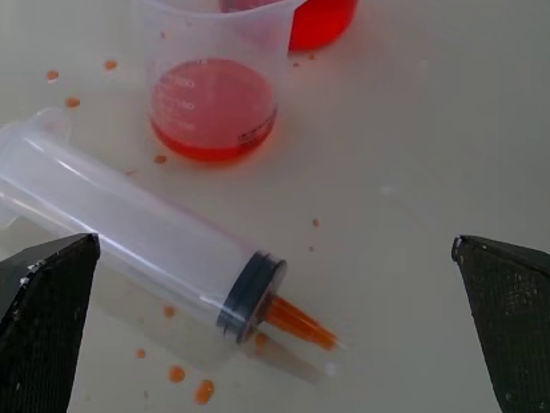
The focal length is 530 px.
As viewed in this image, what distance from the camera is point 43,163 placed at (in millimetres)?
218

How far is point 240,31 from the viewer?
20.1 centimetres

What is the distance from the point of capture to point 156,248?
20.4cm

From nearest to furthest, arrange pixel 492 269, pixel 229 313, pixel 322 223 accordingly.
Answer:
pixel 492 269 < pixel 229 313 < pixel 322 223

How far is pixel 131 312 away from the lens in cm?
21.2

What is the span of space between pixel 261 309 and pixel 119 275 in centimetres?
6.7

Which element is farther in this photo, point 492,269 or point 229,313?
point 229,313

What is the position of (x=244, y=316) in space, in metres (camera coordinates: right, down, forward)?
(-0.011, 0.040, 0.190)

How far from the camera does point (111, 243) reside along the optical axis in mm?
206

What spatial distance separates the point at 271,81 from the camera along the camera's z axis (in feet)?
0.79

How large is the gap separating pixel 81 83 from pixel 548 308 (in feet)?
0.87

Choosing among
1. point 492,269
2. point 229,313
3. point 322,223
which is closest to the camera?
point 492,269

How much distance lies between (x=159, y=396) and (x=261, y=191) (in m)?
0.11

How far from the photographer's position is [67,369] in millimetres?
80

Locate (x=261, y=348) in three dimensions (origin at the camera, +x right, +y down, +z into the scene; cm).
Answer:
(-0.5, 5.7, 20.9)

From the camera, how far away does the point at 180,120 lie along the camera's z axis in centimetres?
24.1

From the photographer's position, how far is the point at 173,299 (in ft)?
0.68

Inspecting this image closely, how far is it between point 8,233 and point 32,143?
43 millimetres

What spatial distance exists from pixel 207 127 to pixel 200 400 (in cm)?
11.9

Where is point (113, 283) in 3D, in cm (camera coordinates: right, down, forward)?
(-6.9, 3.3, 21.8)

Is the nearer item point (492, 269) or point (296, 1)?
point (492, 269)
